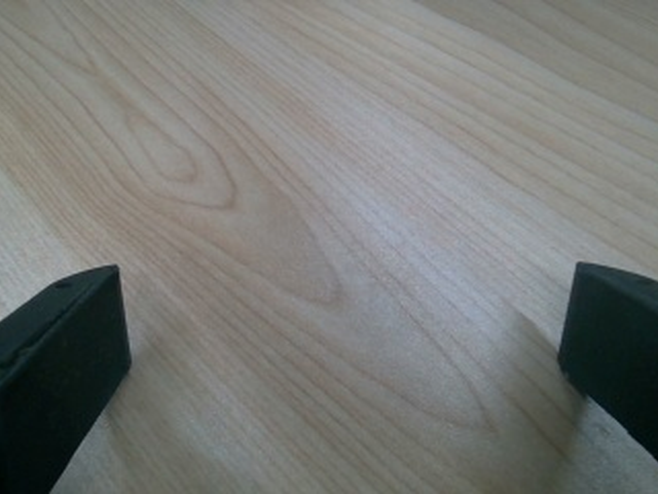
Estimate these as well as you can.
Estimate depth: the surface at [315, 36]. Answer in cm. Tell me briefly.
Maybe 14.3 centimetres.
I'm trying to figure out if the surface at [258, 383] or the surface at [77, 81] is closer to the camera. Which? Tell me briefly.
the surface at [258, 383]
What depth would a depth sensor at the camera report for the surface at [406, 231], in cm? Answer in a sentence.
The surface at [406, 231] sits about 11.2 centimetres away.
